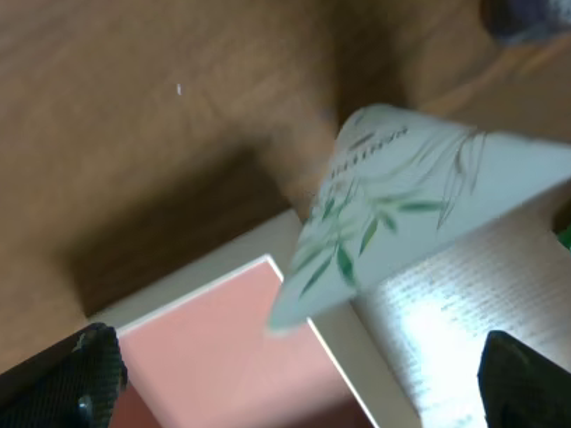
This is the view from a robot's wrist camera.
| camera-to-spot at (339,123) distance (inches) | 11.5 |
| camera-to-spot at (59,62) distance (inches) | 12.2 |
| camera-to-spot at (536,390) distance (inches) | 2.8 |
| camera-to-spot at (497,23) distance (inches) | 9.9 |
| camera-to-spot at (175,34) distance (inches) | 11.6 |
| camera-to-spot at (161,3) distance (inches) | 11.4 |
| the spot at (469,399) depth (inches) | 13.0 |
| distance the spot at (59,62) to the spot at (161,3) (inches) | 3.3 |
